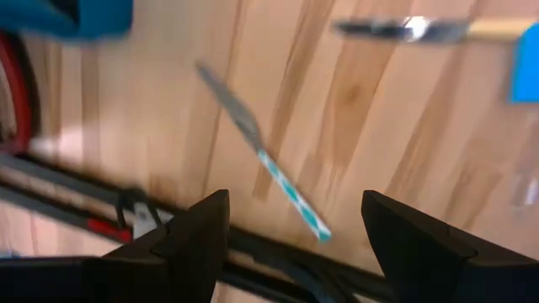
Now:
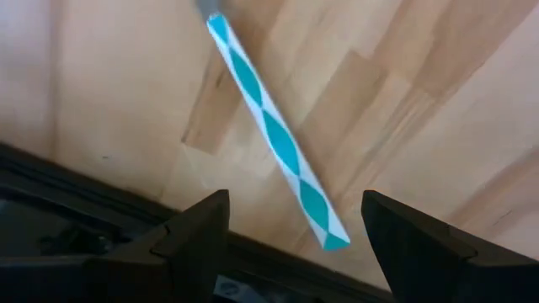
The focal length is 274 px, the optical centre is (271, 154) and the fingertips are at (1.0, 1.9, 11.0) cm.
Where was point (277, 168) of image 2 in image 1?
[291, 203]
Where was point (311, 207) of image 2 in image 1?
[309, 219]
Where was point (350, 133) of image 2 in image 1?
[317, 186]
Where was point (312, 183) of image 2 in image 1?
[307, 208]
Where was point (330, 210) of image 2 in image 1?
[318, 219]
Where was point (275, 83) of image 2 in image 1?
[284, 168]
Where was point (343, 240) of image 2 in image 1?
[327, 234]
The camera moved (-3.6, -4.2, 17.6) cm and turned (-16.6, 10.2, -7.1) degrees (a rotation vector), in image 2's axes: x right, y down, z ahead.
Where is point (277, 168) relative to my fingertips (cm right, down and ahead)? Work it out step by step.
Match in image 1: (291, 203)
Lens distortion: small
Without the rotation = (291, 203) rotated by (16.6, -10.2, 7.1) degrees = (241, 122)
Parallax in y = 122 - 168 = -46 px
Pixels from centre = 122 - 154 = -32 px
Depth = (focal length · move down - pixels from centre · move ahead) / parallax = (274 · (-4.2) - (-32) · 17.6) / (-46) = (-1150.8 - (-563.2)) / (-46) = -587.6 / (-46) = 12.8 cm
Right of the camera = (x - centre x) · depth / focal length = (277 - 271) · 12.8 / 274 = 0.3 cm
Down from the camera = (y - centre y) · depth / focal length = (168 - 154) · 12.8 / 274 = 0.7 cm
Offset = (right, down, depth) - fingertips = (0.3, 0.7, 12.8) - (1.0, 1.9, 11.0) = (-0.7, -1.2, 1.8) cm
If I closed now, would that point be between the fingertips? no
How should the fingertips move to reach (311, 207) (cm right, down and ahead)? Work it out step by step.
Match in image 1: (309, 219)
Lens distortion: small
Without the rotation = (309, 219) rotated by (16.6, -10.2, 7.1) degrees = (256, 139)
Parallax in y = 139 - 207 = -68 px
Pixels from centre = 139 - 154 = -15 px
Depth = (focal length · move down - pixels from centre · move ahead) / parallax = (274 · (-4.2) - (-15) · 17.6) / (-68) = (-1150.8 - (-264)) / (-68) = -886.8 / (-68) = 13.0 cm
Right of the camera = (x - centre x) · depth / focal length = (311 - 271) · 13.0 / 274 = 1.9 cm
Down from the camera = (y - centre y) · depth / focal length = (207 - 154) · 13.0 / 274 = 2.5 cm
Offset = (right, down, depth) - fingertips = (1.9, 2.5, 13.0) - (1.0, 1.9, 11.0) = (0.9, 0.6, 2.0) cm
If I closed now, would that point be between the fingertips? no
